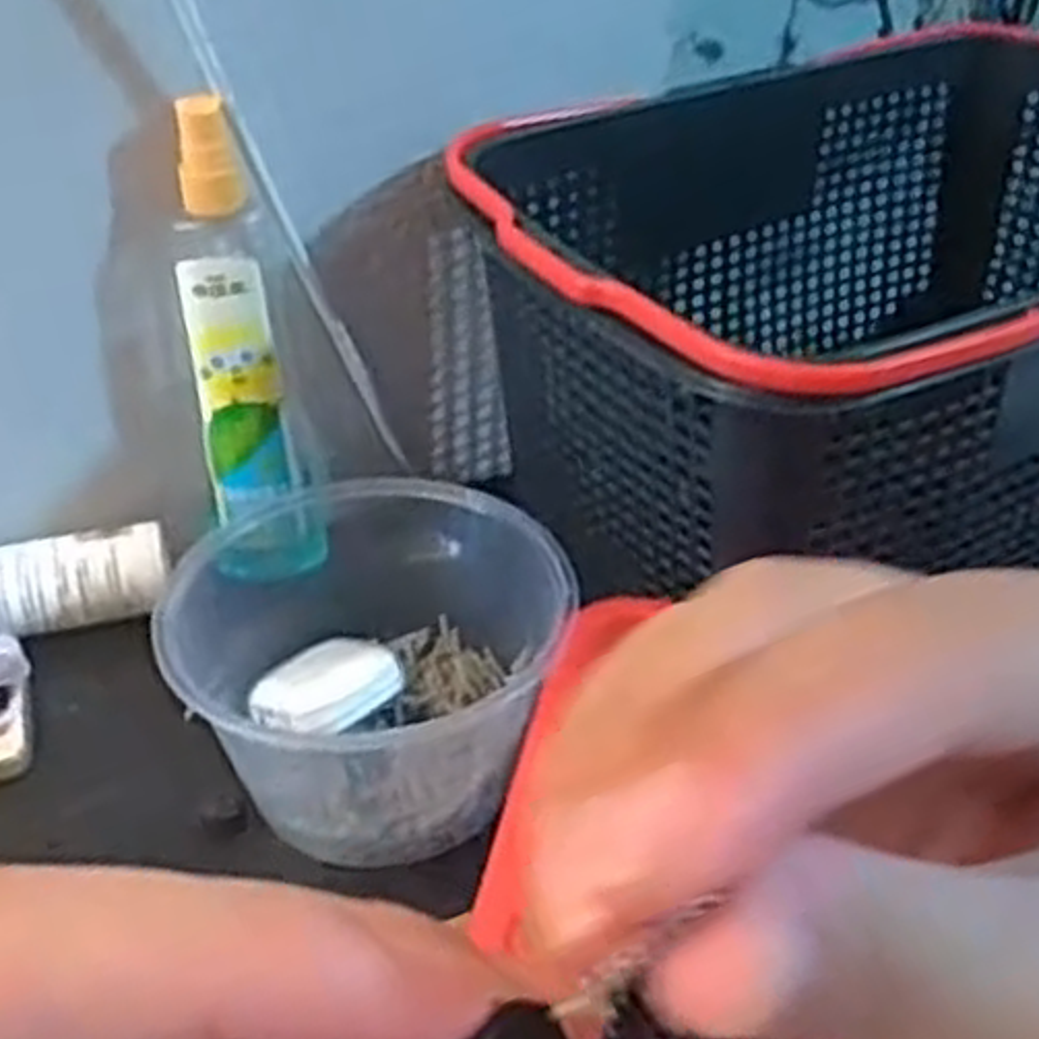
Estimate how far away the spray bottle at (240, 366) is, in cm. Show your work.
Edges: (200, 92), (277, 582)
True size: about 21.4 cm
Size in pixels = sqrt((277 - 200)^2 + (582 - 92)^2) = 496 px
Focal length: about 1410 px
Distance = focal length * true size / size in pixels = 1410 * 21.4 / 496 = 60.8 cm
